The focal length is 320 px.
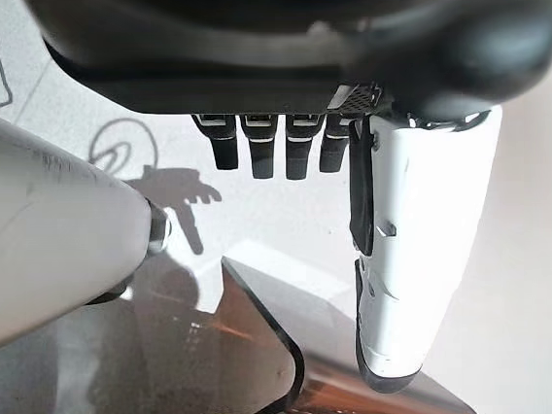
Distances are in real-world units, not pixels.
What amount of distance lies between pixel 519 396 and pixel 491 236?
0.529 meters

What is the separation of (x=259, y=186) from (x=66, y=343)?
0.422 metres

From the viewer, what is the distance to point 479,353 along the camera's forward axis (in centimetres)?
98.4

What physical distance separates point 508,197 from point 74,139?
1.358 m

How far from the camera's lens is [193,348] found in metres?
0.578

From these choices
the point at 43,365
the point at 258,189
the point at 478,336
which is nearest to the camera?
the point at 43,365

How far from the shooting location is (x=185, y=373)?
0.566 metres

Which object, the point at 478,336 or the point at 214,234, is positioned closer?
the point at 214,234

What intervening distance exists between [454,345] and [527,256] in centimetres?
51.6

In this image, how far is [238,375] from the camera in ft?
1.989

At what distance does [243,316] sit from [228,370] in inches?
3.84

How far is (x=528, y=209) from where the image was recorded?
1198 mm

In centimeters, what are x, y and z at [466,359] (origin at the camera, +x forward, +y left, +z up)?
(95.6, -57.8, -46.0)

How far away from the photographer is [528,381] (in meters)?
1.070

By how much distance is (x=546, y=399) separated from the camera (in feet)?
3.607

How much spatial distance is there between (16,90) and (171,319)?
0.456 m

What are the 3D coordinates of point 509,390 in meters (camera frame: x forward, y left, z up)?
(1.024, -0.761, -0.597)

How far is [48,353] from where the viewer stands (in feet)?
1.603

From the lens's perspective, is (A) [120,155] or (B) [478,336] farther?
(B) [478,336]

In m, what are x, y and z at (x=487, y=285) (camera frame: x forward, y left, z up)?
(1.042, -0.702, -0.260)

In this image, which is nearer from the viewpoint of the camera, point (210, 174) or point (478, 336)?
point (210, 174)

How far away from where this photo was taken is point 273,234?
0.675m

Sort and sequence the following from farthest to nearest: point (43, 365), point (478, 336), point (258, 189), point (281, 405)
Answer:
point (478, 336) → point (258, 189) → point (43, 365) → point (281, 405)
